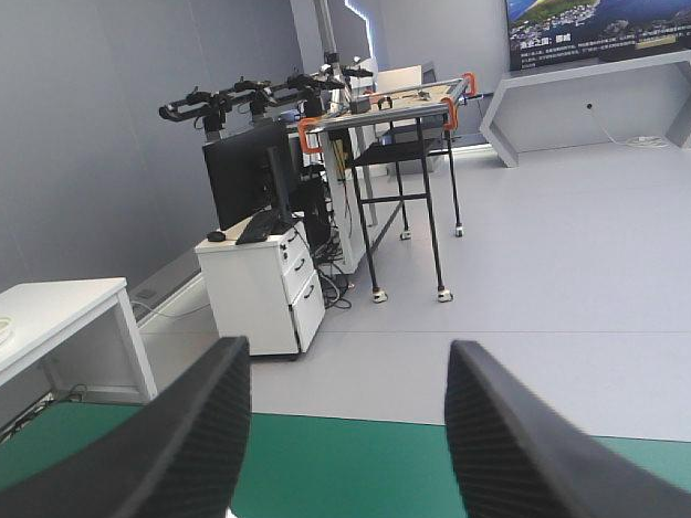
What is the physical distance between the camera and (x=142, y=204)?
3.454 meters

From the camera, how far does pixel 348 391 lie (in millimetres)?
2281

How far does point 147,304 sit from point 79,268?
54.3cm

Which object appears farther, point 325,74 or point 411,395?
point 325,74

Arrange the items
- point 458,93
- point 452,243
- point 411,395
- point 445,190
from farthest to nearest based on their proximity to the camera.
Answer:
point 445,190
point 452,243
point 458,93
point 411,395

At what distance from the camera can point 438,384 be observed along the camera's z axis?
222.0 centimetres

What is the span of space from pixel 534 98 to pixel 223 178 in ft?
11.757

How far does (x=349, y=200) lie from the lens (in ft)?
10.558

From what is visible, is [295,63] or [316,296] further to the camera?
[295,63]

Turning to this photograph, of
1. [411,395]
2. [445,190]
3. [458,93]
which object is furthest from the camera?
[445,190]

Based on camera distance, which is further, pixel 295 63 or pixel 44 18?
pixel 295 63

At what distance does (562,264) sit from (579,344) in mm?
811

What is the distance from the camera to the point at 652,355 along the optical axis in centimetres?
214.4

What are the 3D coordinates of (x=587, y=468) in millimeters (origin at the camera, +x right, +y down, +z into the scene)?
(32, 28, 74)

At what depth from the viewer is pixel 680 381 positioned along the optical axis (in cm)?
197.6

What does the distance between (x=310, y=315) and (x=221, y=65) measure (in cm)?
259.0

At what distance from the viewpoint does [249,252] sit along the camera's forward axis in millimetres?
2424

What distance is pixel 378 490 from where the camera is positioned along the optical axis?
2.323ft

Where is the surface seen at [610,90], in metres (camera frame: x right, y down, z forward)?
(2.260, -1.444, 4.647)

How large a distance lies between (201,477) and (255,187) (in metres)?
2.429

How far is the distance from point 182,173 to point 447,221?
1.916 metres

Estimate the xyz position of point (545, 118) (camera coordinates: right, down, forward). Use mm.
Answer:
(1802, -1267, 4907)

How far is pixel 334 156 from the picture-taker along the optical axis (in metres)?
2.987
